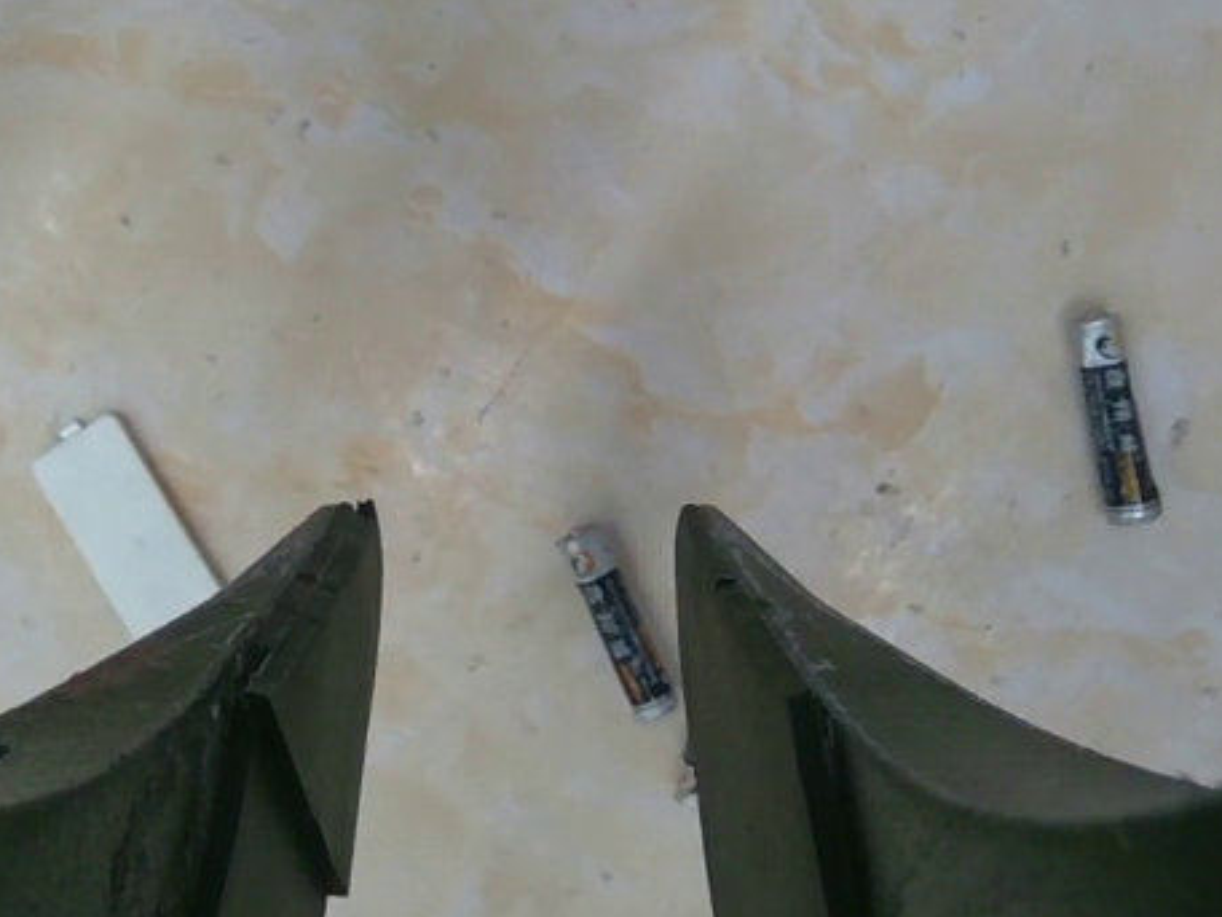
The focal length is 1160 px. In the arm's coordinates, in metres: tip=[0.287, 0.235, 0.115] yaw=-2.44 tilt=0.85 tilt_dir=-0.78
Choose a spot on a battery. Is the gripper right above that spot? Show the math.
Battery: pixel (593, 556)
Going straight down, the gripper lands at: (573, 454)
Offset right in the image ≈ 0.005 m
Offset up in the image ≈ -0.021 m
Image right, in the arm's axes = (cos(yaw), sin(yaw)) = (cos(-2.44), sin(-2.44)) = (-0.764, -0.645)
Image up, in the arm's axes = (-sin(yaw), cos(yaw)) = (0.645, -0.764)
Move = offset right × image right + offset up × image up = 0.005 × (-0.764, -0.645) + (-0.021) × (0.645, -0.764) = (-0.017, 0.013) m
Goal = tip + move = (0.287, 0.235) + (-0.017, 0.013) = (0.270, 0.248) m
Distance to move = √((-0.017)² + 0.013²) = 0.021 m
Lined up (within 0.02 m)? 0.021 ≥ 0.02, so no
